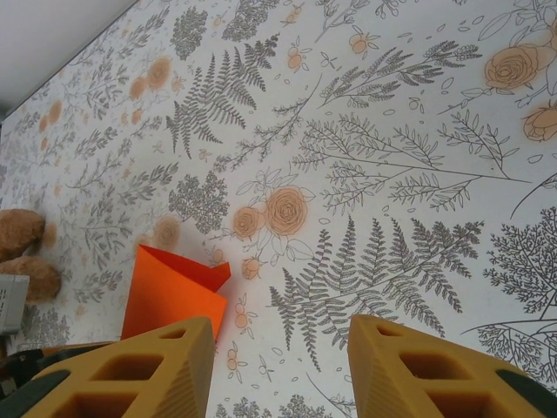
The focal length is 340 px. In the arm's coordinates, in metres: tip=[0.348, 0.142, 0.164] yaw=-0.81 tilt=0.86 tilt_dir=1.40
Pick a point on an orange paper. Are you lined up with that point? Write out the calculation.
Orange paper: at (175, 292)
Spot straight below the gripper: (418, 300)
Gap right in the picture ≈ -0.182 m
Gap up in the picture ≈ 0.003 m
Picture right, in the arm's axes = (cos(yaw), sin(yaw)) = (cos(-0.81), sin(-0.81)) = (0.689, -0.724)
Picture up, in the arm's axes = (-sin(yaw), cos(yaw)) = (0.724, 0.689)
Move = gap right * picture right + gap up * picture up = -0.182 * (0.689, -0.724) + 0.003 * (0.724, 0.689) = (-0.123, 0.134) m
Target = tip + move = (0.348, 0.142) + (-0.123, 0.134) = (0.225, 0.276) m
Length of the move = sqrt((-0.123)^2 + 0.134^2) = 0.182 m
Lined up (within 0.02 m)? 0.182 >= 0.02, so no
